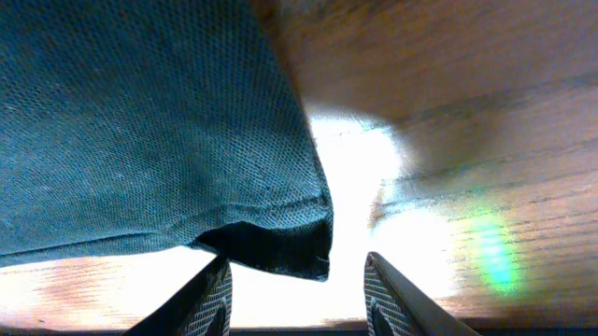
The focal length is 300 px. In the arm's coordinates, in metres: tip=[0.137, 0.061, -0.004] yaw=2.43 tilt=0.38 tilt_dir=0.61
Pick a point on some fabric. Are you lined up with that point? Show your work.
Fabric: at (159, 159)
Going straight down, the gripper lands at: (297, 264)
Offset right in the picture ≈ -0.035 m
Offset up in the picture ≈ 0.039 m
Picture right, in the arm's axes = (cos(yaw), sin(yaw)) = (cos(2.43), sin(2.43)) = (-0.757, 0.653)
Picture up, in the arm's axes = (-sin(yaw), cos(yaw)) = (-0.653, -0.757)
Move = offset right · picture right + offset up · picture up = -0.035 · (-0.757, 0.653) + 0.039 · (-0.653, -0.757) = (0.001, -0.052) m
Target = tip + move = (0.137, 0.061) + (0.001, -0.052) = (0.138, 0.009) m
Length of the move = √(0.001² + (-0.052)²) = 0.052 m
Lined up (within 0.02 m)? 0.052 ≥ 0.02, so no
